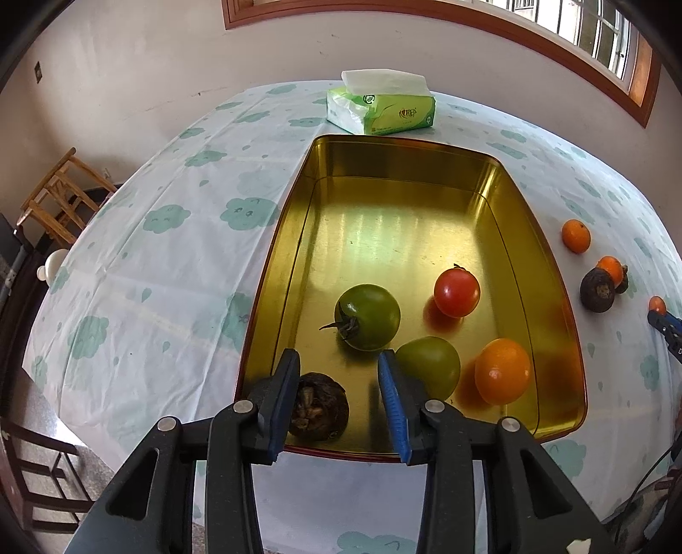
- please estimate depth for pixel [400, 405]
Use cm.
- I'd say 8 centimeters.
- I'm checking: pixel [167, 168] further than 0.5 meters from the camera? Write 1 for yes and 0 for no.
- 0
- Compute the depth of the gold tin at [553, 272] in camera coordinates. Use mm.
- Roughly 127 millimeters from the viewpoint.
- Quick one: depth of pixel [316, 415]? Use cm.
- About 11 centimeters from the camera.
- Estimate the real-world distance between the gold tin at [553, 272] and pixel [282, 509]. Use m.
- ~0.21 meters
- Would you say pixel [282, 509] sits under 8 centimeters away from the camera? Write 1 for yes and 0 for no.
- 0
